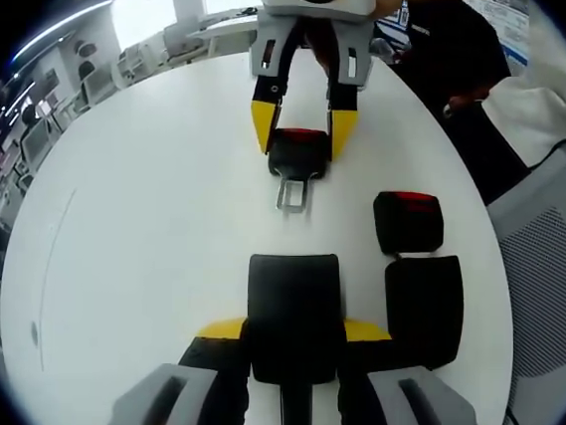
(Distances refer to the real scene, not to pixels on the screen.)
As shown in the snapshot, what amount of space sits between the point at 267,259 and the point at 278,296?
20 millimetres

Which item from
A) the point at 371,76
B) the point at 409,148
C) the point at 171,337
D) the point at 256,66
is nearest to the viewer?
the point at 171,337

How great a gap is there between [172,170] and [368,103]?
272mm

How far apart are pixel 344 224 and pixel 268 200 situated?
0.065 m

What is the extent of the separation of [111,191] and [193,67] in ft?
1.334

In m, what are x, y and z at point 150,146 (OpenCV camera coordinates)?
(-0.178, -0.089, 0.234)

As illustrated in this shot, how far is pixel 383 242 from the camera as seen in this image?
0.138 m

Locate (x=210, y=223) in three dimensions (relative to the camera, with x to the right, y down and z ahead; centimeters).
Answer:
(-6.0, 0.9, 16.8)

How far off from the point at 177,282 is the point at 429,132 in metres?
0.335

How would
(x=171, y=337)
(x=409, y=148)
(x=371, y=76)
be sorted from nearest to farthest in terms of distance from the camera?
(x=171, y=337), (x=409, y=148), (x=371, y=76)

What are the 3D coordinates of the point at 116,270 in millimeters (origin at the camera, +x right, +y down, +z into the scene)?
(-158, 52, 148)

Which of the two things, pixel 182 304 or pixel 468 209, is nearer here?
pixel 182 304

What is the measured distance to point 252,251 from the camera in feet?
0.502

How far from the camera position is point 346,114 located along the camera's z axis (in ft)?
0.505

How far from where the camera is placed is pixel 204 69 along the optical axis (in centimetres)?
38.5

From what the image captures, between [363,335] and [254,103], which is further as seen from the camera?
[254,103]

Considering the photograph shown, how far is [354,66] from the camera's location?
13.5 centimetres

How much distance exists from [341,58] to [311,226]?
5.55 inches

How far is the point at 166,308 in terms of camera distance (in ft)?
0.432

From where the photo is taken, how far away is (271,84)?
0.152 meters

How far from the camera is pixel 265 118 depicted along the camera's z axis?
0.543 ft

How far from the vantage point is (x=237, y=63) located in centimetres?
38.0
